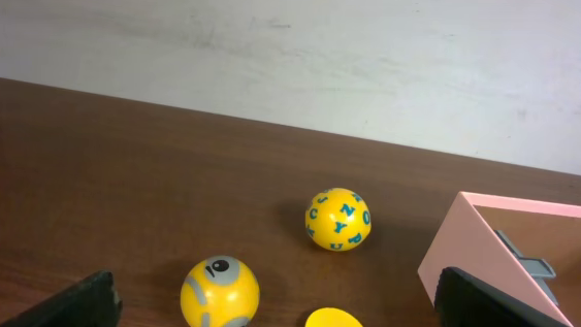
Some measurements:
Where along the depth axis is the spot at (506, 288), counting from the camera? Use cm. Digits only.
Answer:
23.4
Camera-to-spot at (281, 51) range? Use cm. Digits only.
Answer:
56.4
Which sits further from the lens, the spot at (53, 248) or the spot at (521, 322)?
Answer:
spot at (53, 248)
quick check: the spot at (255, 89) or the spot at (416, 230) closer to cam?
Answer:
spot at (416, 230)
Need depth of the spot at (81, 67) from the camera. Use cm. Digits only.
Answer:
58.4
